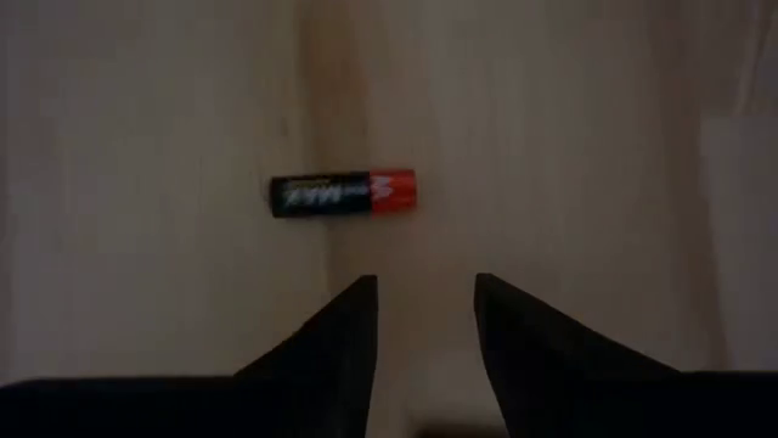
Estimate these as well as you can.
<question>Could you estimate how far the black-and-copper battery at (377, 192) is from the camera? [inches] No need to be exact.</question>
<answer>The black-and-copper battery at (377, 192) sits about 5 inches away.</answer>
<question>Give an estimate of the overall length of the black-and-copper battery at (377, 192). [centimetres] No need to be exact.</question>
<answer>It's 5 centimetres long.</answer>
